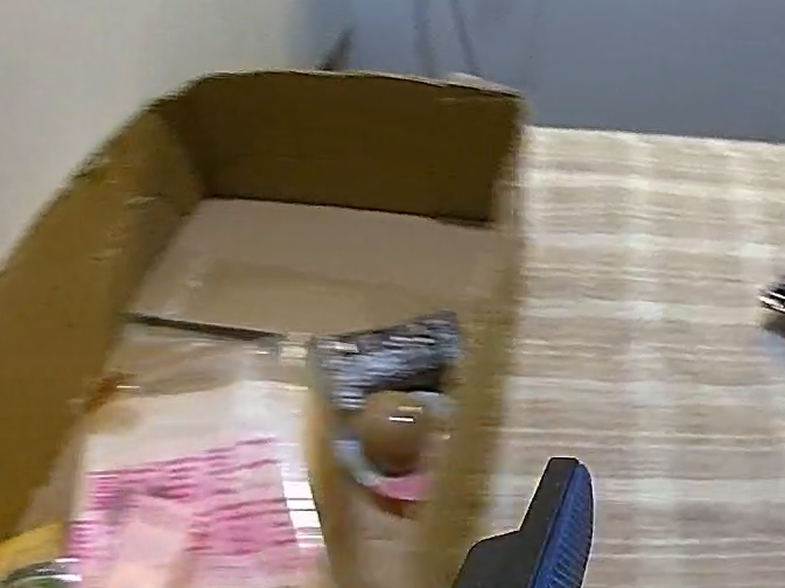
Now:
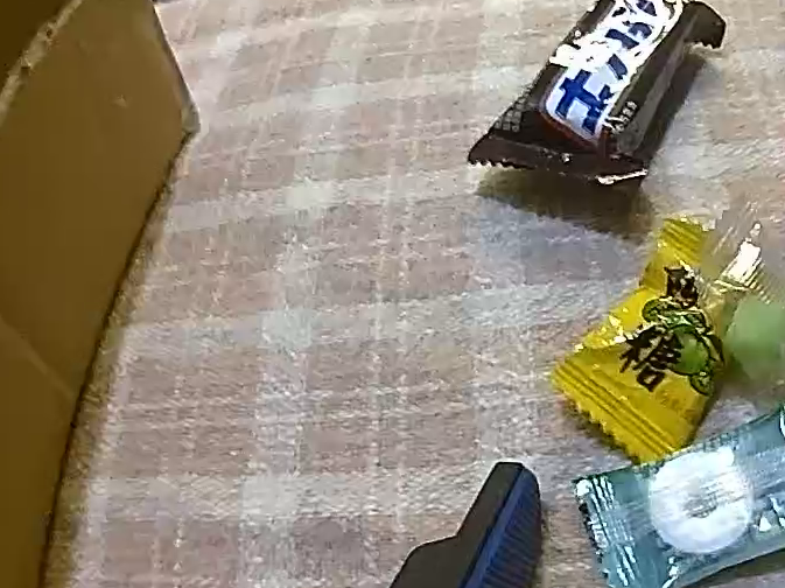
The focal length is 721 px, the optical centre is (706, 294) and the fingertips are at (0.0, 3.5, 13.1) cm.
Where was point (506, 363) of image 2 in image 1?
out of view
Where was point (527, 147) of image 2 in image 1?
out of view
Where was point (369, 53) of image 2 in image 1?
[657, 213]
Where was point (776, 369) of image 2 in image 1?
out of view
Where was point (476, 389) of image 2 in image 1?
[780, 440]
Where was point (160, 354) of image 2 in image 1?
[550, 397]
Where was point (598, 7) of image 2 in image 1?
out of view
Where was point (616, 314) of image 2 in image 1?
out of view
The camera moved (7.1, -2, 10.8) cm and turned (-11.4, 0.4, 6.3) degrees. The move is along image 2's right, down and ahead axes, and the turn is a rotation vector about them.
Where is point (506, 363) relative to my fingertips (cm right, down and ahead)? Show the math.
In image 1: out of view, so can't triangulate
Depth by eye ≈ 13.9 cm
Right of the camera ≈ -4.0 cm
Down from the camera ≈ 1.4 cm
From the fingertips = (right, down, depth) − fingertips = (-4.0, 1.4, 13.9) − (0.0, 3.5, 13.1) = (-4.0, -2.1, 0.8) cm
Is that point where the fingertips would close? maybe
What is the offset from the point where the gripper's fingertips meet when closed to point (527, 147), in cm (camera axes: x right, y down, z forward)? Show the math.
In image 1: out of view, so can't triangulate
Depth by eye ≈ 15.7 cm
Right of the camera = (x − centre x) × depth ÷ focal length = (527 − 706) × 15.7 ÷ 721 = -3.9 cm
Down from the camera = (y − centre y) × depth ÷ focal length = (147 − 294) × 15.7 ÷ 721 = -3.2 cm
From the fingertips = (right, down, depth) − fingertips = (-3.9, -3.2, 15.7) − (0.0, 3.5, 13.1) = (-3.9, -6.7, 2.6) cm
Is that point where the fingertips would close? no
